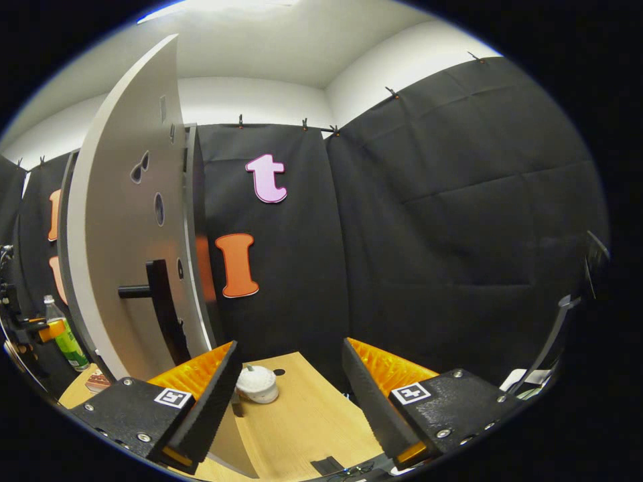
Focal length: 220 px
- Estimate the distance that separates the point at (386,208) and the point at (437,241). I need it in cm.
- 32.2 centimeters
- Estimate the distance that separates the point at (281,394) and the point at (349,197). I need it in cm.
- 118.4 centimeters
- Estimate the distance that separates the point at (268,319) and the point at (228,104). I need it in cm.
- 195.0 centimeters
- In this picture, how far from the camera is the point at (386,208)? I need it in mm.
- 1003 millimeters
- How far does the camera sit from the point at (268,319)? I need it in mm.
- 1062 millimeters
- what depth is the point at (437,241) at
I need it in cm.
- 78.3 centimeters
